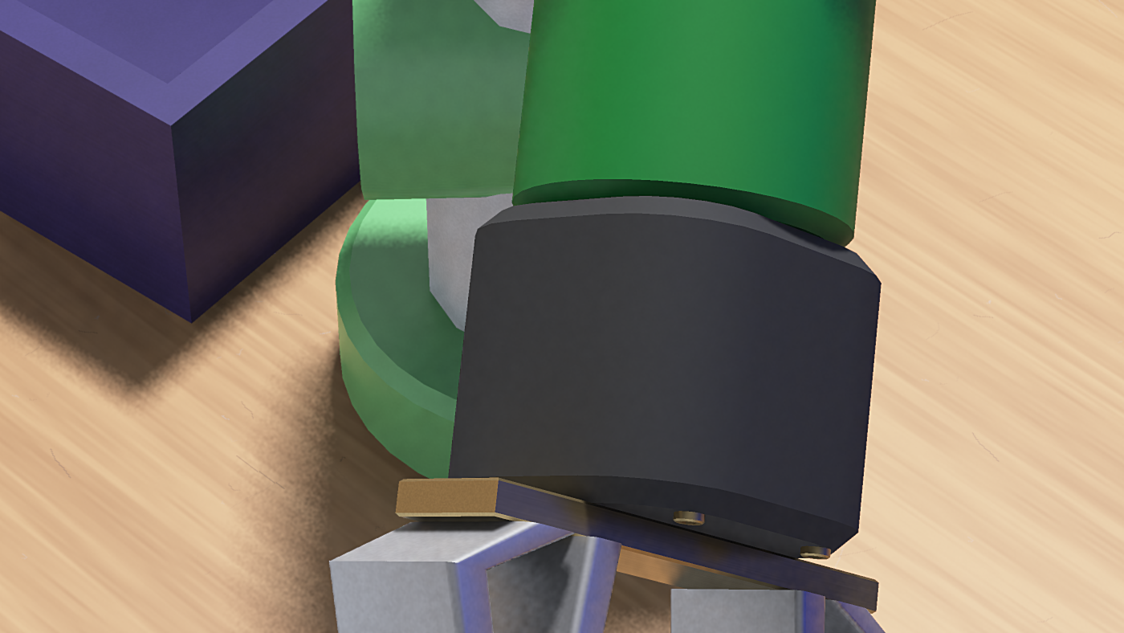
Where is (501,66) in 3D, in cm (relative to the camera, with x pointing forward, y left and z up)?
(93.7, 1.5, 6.1)

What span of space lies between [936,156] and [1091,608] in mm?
174

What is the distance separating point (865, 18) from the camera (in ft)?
2.111

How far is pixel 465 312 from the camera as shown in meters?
1.021

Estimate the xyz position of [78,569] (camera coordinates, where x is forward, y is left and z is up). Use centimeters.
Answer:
(101.5, 12.7, -6.6)

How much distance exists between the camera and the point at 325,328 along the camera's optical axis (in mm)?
1077

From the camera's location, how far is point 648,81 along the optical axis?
2.047ft

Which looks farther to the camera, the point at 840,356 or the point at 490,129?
the point at 490,129

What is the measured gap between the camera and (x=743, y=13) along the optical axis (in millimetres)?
626

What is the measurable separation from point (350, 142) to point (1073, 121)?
0.213 meters

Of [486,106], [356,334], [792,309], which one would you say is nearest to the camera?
[792,309]

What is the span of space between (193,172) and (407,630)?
1.537ft

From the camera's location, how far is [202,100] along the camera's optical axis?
103.1cm

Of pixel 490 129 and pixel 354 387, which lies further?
pixel 354 387

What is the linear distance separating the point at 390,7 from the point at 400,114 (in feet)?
0.088

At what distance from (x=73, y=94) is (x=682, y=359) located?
467 millimetres

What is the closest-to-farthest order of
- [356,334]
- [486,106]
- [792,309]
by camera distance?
1. [792,309]
2. [486,106]
3. [356,334]

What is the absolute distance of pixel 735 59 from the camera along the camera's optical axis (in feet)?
2.047

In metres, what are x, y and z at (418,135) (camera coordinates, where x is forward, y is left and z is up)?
(0.946, 0.035, 0.044)

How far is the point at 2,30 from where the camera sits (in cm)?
105.1

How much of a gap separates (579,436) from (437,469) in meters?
0.418

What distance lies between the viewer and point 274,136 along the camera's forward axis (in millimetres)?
1068
